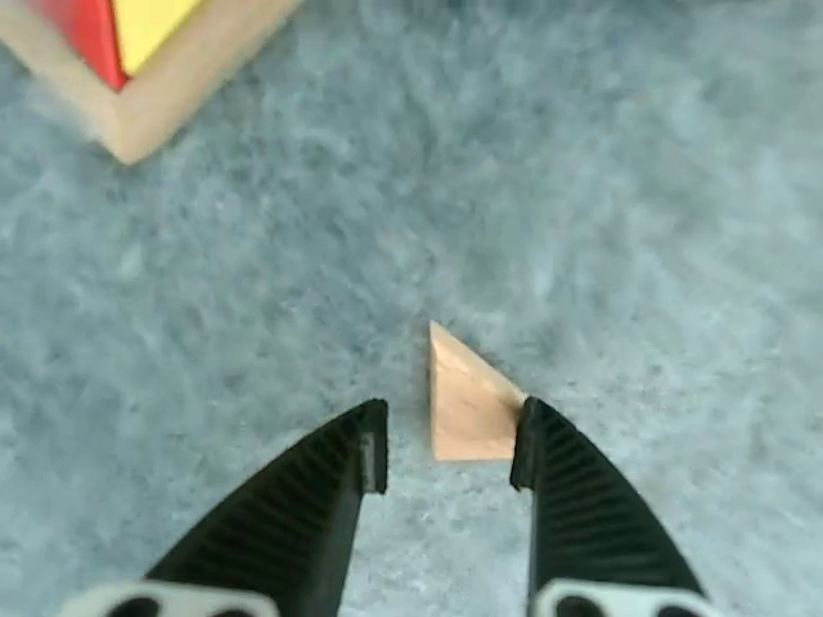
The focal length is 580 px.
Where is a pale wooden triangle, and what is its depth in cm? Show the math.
Position in the image: (466, 405)
Endpoints: (430, 391), (521, 391)
Size in pixels = 521 - 430 = 91 px
True size: about 2.2 cm
Depth = focal length * true size / size in pixels = 580 * 2.2 / 91 = 14.0 cm
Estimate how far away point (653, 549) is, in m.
0.085
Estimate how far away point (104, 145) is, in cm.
12.1
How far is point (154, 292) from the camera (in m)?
0.136
